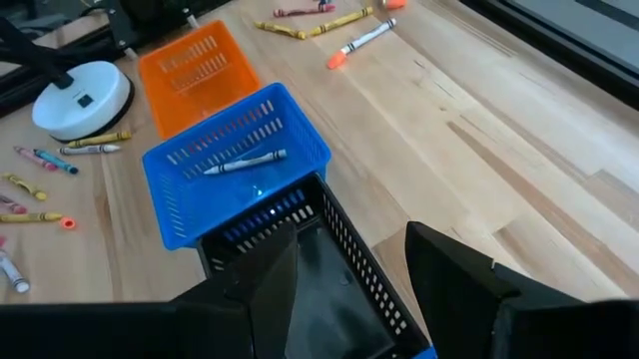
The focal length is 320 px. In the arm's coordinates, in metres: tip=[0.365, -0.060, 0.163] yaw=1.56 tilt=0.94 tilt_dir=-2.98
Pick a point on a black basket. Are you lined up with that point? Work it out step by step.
Black basket: pixel (351, 320)
Going straight down, the gripper lands at: (386, 314)
Gap right in the picture: about -0.028 m
Gap up in the picture: about 0.000 m
Picture right, in the arm's axes = (cos(yaw), sin(yaw)) = (cos(1.56), sin(1.56)) = (0.011, 1.000)
Picture up, in the arm's axes = (-sin(yaw), cos(yaw)) = (-1.000, 0.011)
Move = gap right * picture right + gap up * picture up = -0.028 * (0.011, 1.000) + 0.000 * (-1.000, 0.011) = (0.000, -0.028) m
Goal = tip + move = (0.365, -0.060) + (0.000, -0.028) = (0.365, -0.088) m
Distance to move = sqrt(0.000^2 + (-0.028)^2) = 0.028 m
Lined up (within 0.02 m)? 0.028 >= 0.02, so no
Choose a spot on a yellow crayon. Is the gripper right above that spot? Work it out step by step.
Yellow crayon: pixel (353, 16)
Going straight down, the gripper lands at: (386, 314)
Gap right in the picture: about -0.008 m
Gap up in the picture: about 0.377 m
Picture right, in the arm's axes = (cos(yaw), sin(yaw)) = (cos(1.56), sin(1.56)) = (0.011, 1.000)
Picture up, in the arm's axes = (-sin(yaw), cos(yaw)) = (-1.000, 0.011)
Move = gap right * picture right + gap up * picture up = -0.008 * (0.011, 1.000) + 0.377 * (-1.000, 0.011) = (-0.377, -0.004) m
Goal = tip + move = (0.365, -0.060) + (-0.377, -0.004) = (-0.012, -0.064) m
Distance to move = sqrt((-0.377)^2 + (-0.004)^2) = 0.377 m
Lined up (within 0.02 m)? 0.377 >= 0.02, so no
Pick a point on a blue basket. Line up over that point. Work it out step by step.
Blue basket: pixel (263, 126)
Going straight down, the gripper lands at: (386, 314)
Gap right in the picture: about -0.111 m
Gap up in the picture: about 0.190 m
Picture right, in the arm's axes = (cos(yaw), sin(yaw)) = (cos(1.56), sin(1.56)) = (0.011, 1.000)
Picture up, in the arm's axes = (-sin(yaw), cos(yaw)) = (-1.000, 0.011)
Move = gap right * picture right + gap up * picture up = -0.111 * (0.011, 1.000) + 0.190 * (-1.000, 0.011) = (-0.191, -0.109) m
Goal = tip + move = (0.365, -0.060) + (-0.191, -0.109) = (0.174, -0.169) m
Distance to move = sqrt((-0.191)^2 + (-0.109)^2) = 0.220 m
Already lined up (within 0.02 m)? 0.220 >= 0.02, so no
